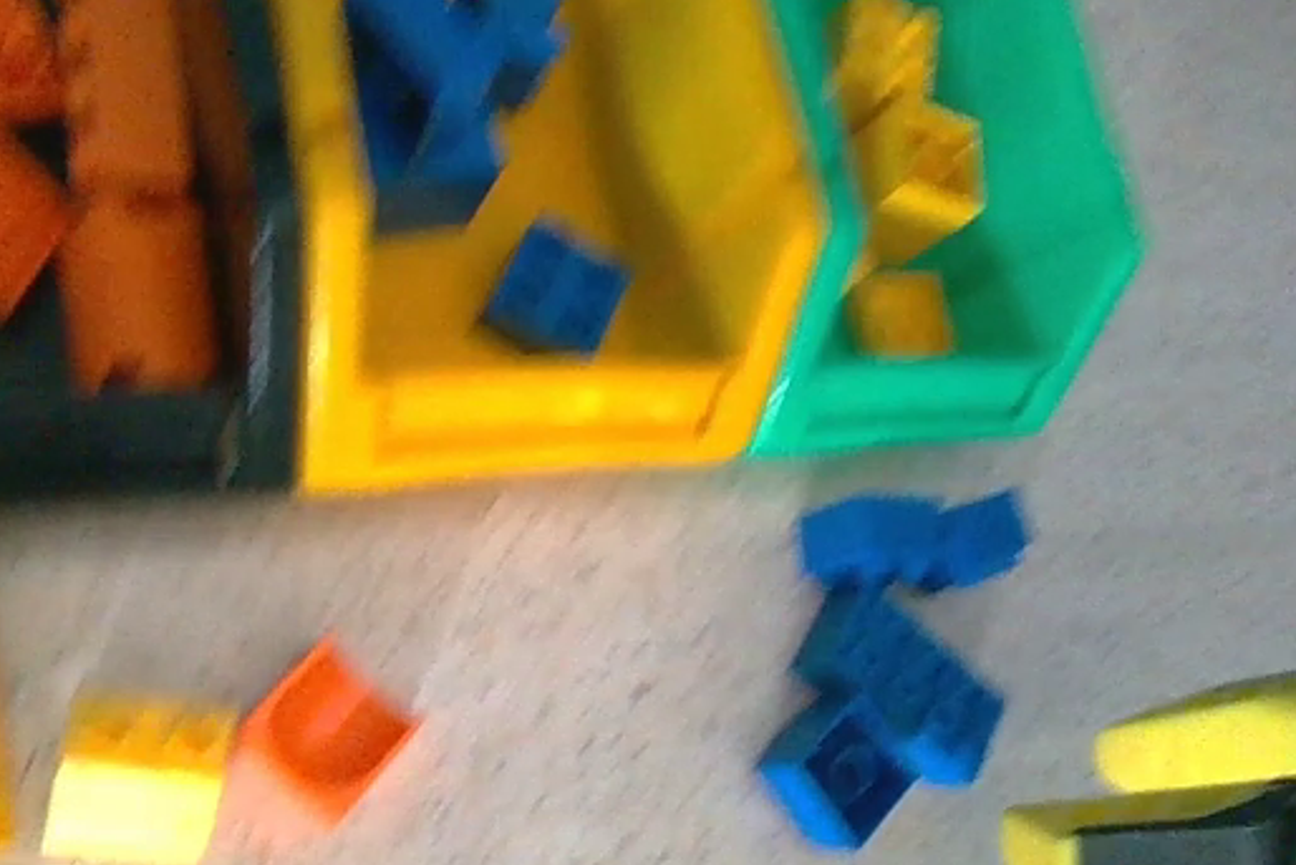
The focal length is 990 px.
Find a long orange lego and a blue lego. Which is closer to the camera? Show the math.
Long orange lego: at (117, 6), depth ≈ 22.1 cm
Blue lego: at (561, 291), depth ≈ 26.5 cm
Depths: 22.1 < 26.5
Closer to the camera: long orange lego
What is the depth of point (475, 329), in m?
0.271
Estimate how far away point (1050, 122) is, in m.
0.298
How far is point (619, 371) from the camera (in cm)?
23.9
